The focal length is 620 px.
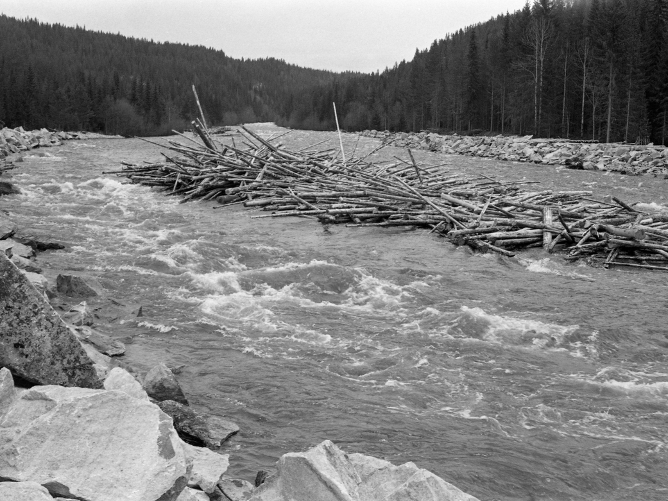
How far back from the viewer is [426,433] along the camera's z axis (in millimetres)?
5560

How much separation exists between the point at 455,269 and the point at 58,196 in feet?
44.3

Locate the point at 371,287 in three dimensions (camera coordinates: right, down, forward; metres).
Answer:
(0.60, 0.60, 10.03)

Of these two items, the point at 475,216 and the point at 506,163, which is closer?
the point at 475,216

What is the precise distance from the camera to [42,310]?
15.5 ft

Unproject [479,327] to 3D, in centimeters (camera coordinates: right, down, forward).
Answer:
(191, 101, 820)

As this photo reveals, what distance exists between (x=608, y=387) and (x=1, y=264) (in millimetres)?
5850

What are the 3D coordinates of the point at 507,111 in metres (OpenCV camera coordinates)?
(18.73, -14.98, 67.63)

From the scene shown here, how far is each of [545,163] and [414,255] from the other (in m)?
24.5

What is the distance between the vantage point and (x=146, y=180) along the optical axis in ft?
71.0

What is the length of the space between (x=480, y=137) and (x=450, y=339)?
165 feet

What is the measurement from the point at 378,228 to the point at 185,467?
467 inches

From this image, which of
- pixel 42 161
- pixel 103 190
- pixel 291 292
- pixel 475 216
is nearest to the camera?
pixel 291 292

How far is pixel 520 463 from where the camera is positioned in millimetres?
5096

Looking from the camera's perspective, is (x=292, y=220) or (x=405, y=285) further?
(x=292, y=220)

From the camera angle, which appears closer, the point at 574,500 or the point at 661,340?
the point at 574,500

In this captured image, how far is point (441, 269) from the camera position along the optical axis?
11.3 m

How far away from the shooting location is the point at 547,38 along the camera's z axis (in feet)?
194

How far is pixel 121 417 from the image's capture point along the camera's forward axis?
3.48 m

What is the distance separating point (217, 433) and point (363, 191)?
1145cm

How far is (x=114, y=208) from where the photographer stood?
1701 cm

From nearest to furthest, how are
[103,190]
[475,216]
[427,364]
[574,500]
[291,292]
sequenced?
[574,500] → [427,364] → [291,292] → [475,216] → [103,190]

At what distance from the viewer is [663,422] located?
19.3 ft
